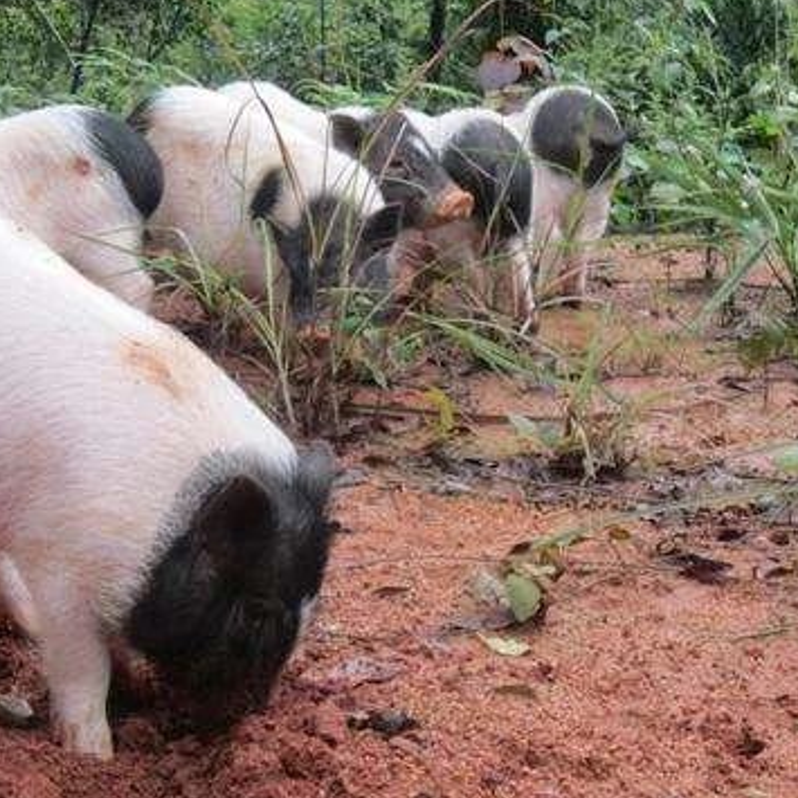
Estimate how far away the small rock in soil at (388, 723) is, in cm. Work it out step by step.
Endpoints: (347, 723), (419, 723)
Real size ≈ 13.9 cm
Size in pixels = 419 − 347 = 72 px
Focal length ≈ 1520 px
Depth = focal length × real size / size in pixels = 1520 × 13.9 / 72 = 293.4 cm
